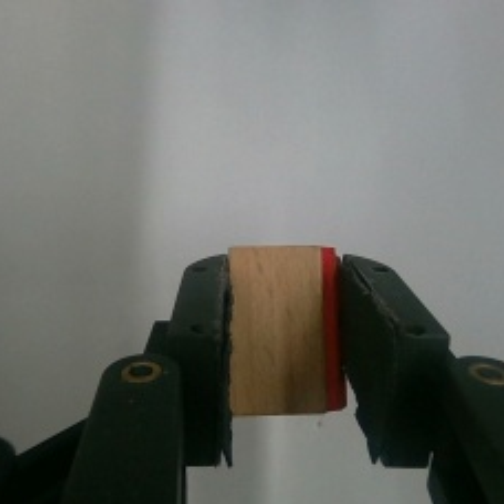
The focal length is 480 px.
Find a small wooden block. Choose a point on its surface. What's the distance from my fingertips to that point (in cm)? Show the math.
Where the fingertips would meet: pixel (284, 297), depth ≈ 11.4 cm
Small wooden block: pixel (279, 357), depth ≈ 8.5 cm
Forward = object depth − fingertip depth = 8.5 − 11.4 = -2.9 cm
Right of the fingertips ≈ -0.3 cm
Down from the fingertips ≈ 0.9 cm
Straight-line distance = √(forward² + right² + down²) = √((-2.9)² + (-0.3)² + 0.9²) = 3.1 cm
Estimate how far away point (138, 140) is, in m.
0.17
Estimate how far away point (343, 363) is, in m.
0.09
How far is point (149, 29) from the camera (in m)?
0.18
